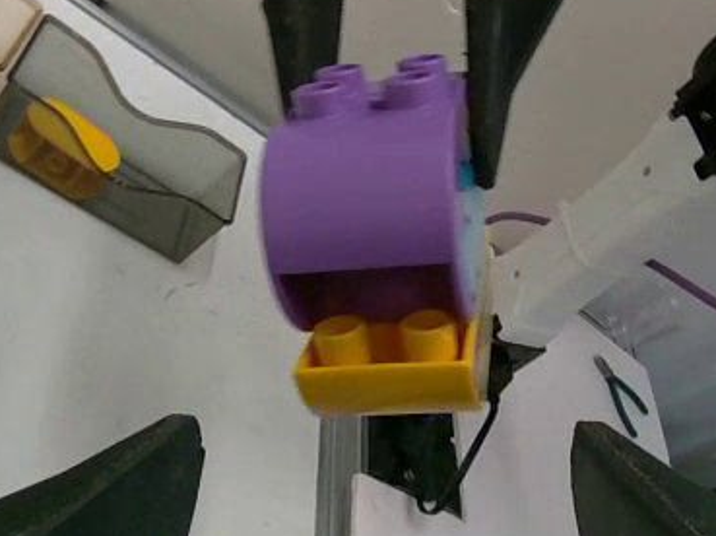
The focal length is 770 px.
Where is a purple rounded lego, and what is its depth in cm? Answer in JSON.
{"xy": [365, 199], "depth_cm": 11.9}
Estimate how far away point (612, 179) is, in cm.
48.7
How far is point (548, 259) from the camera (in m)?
0.527
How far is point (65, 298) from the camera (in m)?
0.479
